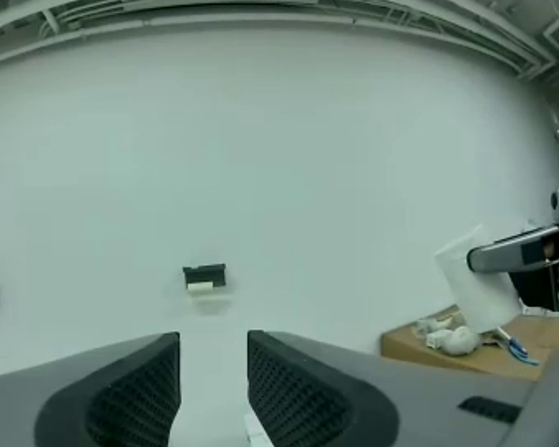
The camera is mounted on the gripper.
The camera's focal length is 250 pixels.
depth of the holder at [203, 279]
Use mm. 1036 mm
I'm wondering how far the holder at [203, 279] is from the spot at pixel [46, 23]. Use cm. 185.6 cm
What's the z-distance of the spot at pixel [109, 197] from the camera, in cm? 96.6 cm
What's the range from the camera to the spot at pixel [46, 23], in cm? 82.5 cm
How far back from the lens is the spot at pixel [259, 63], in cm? 130.6 cm
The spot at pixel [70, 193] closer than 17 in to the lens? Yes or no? no
